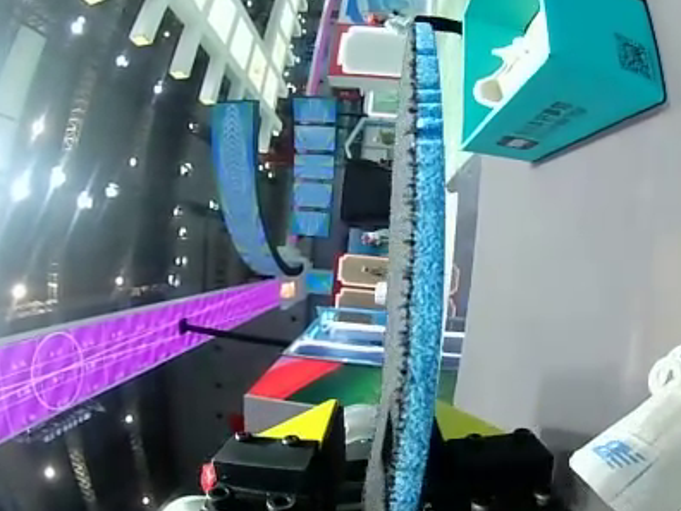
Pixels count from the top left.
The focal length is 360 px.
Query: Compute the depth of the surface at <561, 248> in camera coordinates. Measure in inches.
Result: 17.9 inches
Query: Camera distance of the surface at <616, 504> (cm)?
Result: 8.3 centimeters
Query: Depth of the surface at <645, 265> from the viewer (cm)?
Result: 26.3 centimeters
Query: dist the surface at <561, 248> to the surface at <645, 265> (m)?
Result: 0.194 meters
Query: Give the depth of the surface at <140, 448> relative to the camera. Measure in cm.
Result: 557.5 centimeters
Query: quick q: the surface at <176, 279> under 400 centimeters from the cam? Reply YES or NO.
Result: NO
